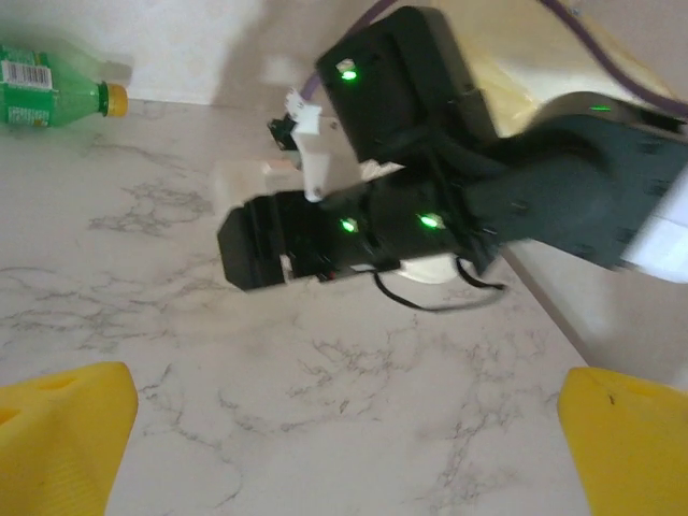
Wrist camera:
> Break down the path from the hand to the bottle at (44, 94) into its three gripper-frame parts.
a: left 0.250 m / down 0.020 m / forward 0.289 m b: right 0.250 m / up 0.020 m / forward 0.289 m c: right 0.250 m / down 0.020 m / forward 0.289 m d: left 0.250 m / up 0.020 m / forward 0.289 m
d
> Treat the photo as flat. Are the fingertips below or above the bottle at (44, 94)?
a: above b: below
b
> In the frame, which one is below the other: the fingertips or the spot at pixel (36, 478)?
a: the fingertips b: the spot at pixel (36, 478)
b
